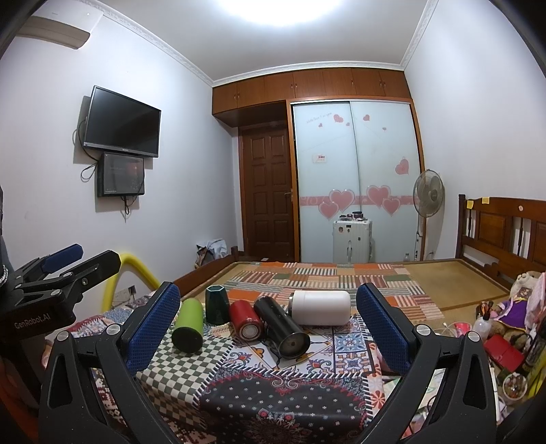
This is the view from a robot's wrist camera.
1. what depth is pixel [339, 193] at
2202 mm
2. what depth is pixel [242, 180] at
3131 mm
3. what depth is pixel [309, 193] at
2306 mm
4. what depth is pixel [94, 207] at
1021 mm
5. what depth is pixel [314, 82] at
2041 mm
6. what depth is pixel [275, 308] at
438 mm
